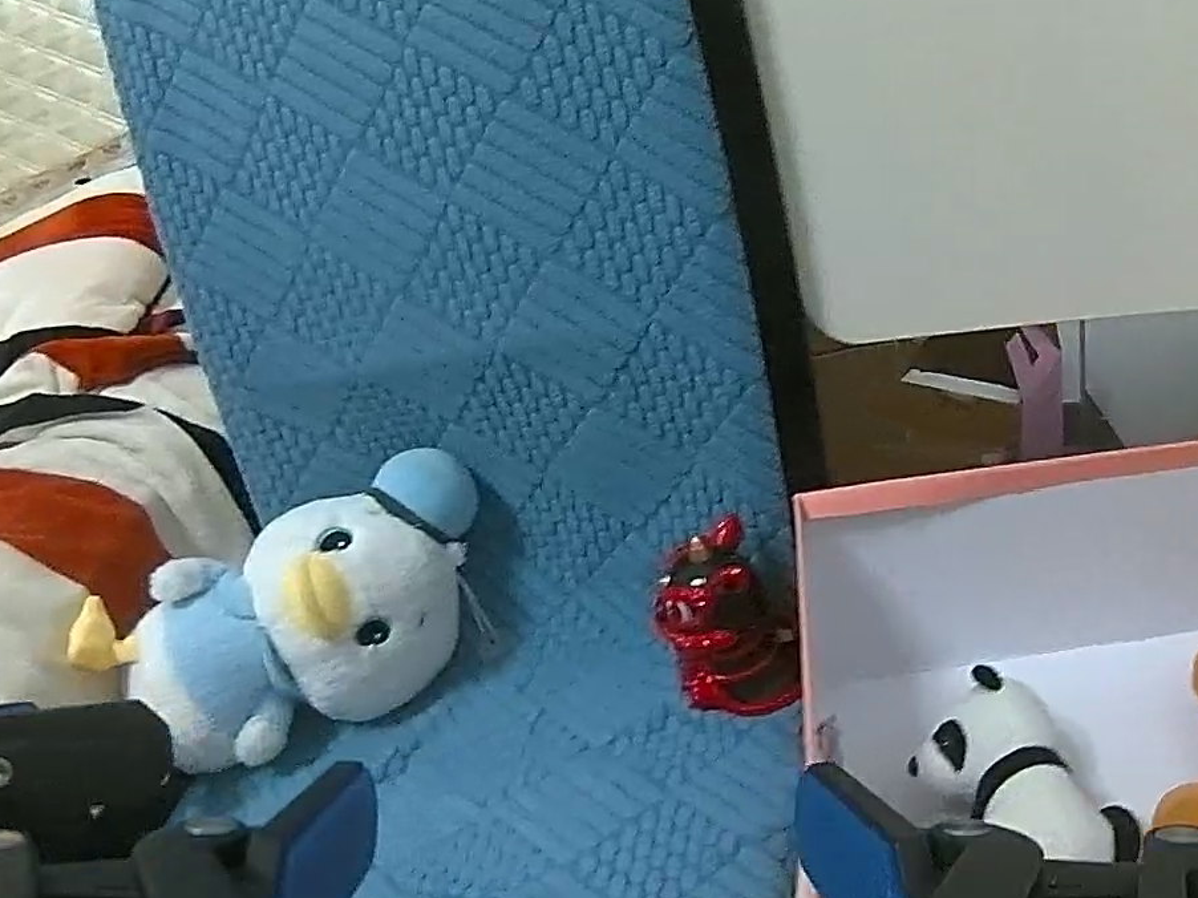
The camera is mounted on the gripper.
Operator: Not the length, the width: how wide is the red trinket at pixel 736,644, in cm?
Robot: 5.7
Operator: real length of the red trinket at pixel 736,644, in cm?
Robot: 10.1
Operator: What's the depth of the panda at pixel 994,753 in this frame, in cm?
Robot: 37.0
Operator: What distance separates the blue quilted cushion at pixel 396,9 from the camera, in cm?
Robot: 43.9
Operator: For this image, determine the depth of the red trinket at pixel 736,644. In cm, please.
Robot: 49.0
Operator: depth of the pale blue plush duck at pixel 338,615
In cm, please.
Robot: 52.1
